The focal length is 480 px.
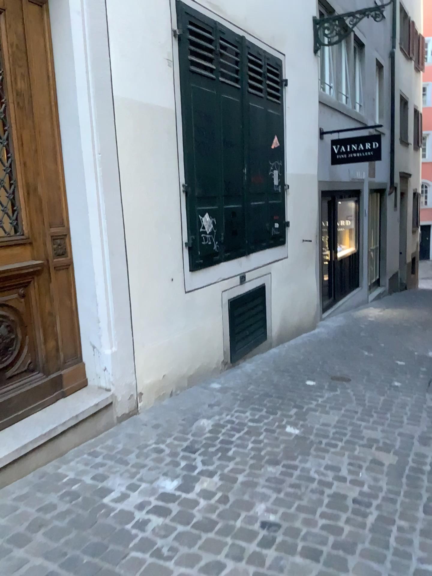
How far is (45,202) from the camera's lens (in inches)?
111

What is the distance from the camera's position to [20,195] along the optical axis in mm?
2688

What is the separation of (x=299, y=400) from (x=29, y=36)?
3038 mm

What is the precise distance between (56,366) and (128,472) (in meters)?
0.82

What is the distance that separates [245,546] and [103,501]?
0.73 metres

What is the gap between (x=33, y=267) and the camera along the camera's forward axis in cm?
277

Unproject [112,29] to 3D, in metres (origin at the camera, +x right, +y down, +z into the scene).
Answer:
(-0.62, -1.53, 2.91)

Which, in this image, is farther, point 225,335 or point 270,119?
point 270,119

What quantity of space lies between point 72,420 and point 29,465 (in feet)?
1.07

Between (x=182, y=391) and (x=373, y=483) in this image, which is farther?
(x=182, y=391)

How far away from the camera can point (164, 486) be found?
7.95 feet

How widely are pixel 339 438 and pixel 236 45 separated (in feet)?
11.0

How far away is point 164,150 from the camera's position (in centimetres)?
342

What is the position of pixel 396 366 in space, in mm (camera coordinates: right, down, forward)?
(1799, 846, 4773)

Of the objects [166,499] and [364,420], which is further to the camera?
[364,420]

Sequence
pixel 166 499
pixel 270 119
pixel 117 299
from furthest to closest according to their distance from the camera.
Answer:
pixel 270 119 → pixel 117 299 → pixel 166 499

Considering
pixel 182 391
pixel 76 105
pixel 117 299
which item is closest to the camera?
pixel 76 105

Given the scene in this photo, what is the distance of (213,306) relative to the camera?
4.22 m

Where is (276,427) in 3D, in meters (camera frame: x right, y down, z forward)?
(0.41, 0.97, 3.20)

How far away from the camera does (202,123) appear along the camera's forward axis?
12.5ft

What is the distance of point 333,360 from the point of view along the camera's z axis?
4980 mm

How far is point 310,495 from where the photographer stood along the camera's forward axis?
2.37 metres

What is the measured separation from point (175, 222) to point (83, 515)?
209 cm
